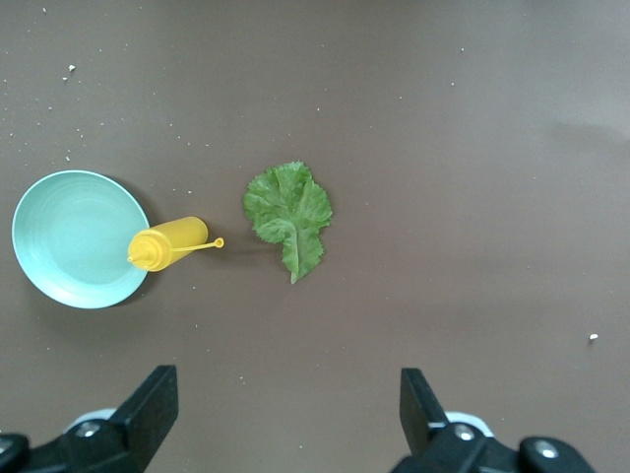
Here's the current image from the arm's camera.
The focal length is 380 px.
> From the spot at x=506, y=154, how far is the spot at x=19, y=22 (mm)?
That's roughly 687 millimeters.
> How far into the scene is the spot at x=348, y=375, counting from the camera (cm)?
The spot at x=348, y=375 sits about 58.9 centimeters away.
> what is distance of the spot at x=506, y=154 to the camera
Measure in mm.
Estimated at 531 millimeters.
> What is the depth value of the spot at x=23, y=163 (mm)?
About 539 millimeters from the camera.
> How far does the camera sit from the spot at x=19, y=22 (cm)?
I'd say 50.8 centimeters.
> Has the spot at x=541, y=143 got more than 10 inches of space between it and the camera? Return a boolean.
True
